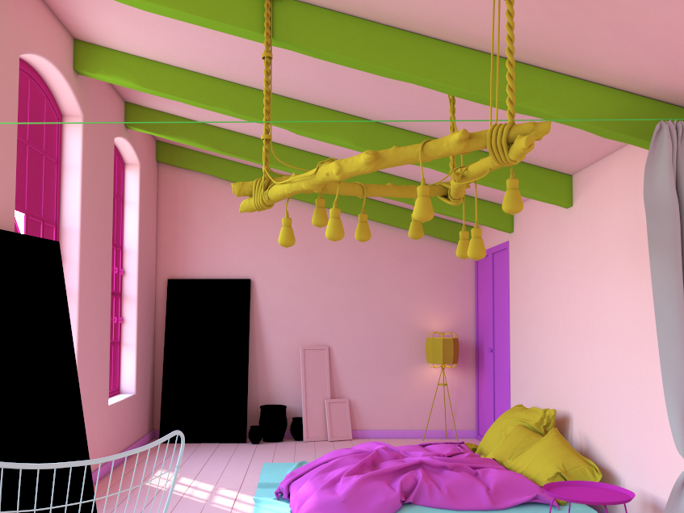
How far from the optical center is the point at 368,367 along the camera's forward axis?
996 cm

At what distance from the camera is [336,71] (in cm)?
553

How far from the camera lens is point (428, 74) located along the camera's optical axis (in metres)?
4.49

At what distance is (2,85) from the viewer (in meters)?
4.90

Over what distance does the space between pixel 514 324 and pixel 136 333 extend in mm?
4576

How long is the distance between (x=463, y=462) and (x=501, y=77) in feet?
10.6

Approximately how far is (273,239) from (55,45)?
4604 millimetres

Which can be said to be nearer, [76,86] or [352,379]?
[76,86]

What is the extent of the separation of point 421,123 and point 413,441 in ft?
16.4

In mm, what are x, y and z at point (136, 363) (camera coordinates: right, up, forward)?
(-2557, -1324, 8782)

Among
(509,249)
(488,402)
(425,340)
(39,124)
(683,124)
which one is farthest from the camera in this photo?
(425,340)

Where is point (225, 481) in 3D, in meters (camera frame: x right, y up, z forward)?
(-1.17, -2.26, 7.09)

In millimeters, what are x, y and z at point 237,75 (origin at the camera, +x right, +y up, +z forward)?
(-912, 1567, 6250)

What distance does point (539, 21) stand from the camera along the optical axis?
3977 millimetres

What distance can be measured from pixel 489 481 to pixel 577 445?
1127 millimetres

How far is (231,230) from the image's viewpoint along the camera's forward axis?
10.0m

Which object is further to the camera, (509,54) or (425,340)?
(425,340)

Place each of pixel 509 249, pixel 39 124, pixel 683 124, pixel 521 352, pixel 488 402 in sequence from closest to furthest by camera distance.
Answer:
pixel 683 124 < pixel 39 124 < pixel 521 352 < pixel 509 249 < pixel 488 402

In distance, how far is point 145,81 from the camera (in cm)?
642

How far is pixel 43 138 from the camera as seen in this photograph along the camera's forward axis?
20.5ft

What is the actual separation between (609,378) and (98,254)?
4894 mm

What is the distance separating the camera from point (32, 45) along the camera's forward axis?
17.9ft

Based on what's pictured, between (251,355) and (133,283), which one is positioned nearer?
(133,283)
